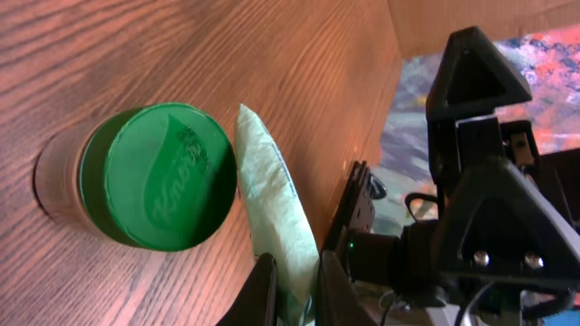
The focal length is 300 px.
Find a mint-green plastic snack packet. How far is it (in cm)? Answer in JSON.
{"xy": [283, 238], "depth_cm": 8.8}
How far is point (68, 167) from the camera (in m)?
0.12
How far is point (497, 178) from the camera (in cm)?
12.0
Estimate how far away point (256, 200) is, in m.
0.10
